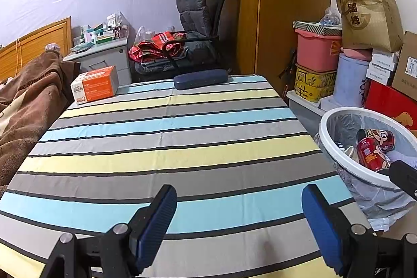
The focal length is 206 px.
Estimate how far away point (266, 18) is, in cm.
87.8
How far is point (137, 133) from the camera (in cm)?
33.4
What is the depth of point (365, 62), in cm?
78.1
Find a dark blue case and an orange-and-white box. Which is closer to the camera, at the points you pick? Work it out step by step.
Dark blue case: pixel (200, 78), depth ≈ 50.3 cm
Orange-and-white box: pixel (94, 85), depth ≈ 43.0 cm
Comparison: 43.0 < 50.3
Answer: orange-and-white box
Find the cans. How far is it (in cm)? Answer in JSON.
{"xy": [372, 149], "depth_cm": 31.5}
